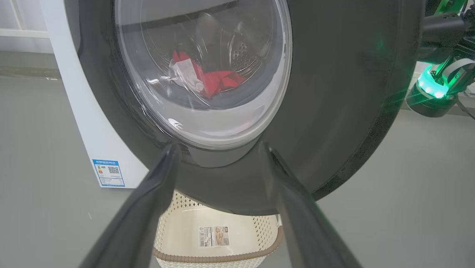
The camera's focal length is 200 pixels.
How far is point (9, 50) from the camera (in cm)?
99.0
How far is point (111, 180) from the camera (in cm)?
55.6
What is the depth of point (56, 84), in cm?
94.4
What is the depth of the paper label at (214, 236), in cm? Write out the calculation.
Actual size: about 7.6 cm
Edges: (199, 237), (228, 236)
Apparent size = sqrt((228 - 199)^2 + (237 - 236)^2) = 29 px
Depth = focal length * actual size / apparent size = 200 * 7.6 / 29 = 52.4 cm
